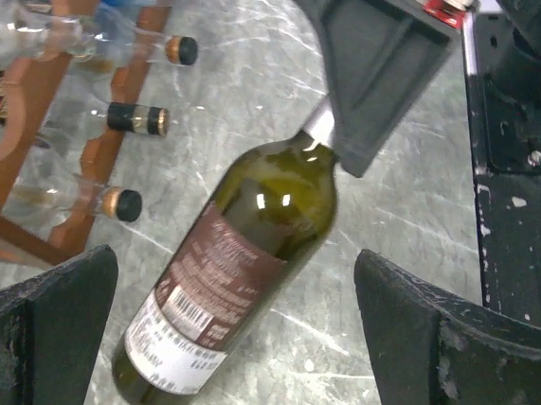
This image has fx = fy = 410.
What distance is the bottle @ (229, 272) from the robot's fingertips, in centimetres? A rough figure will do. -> 8
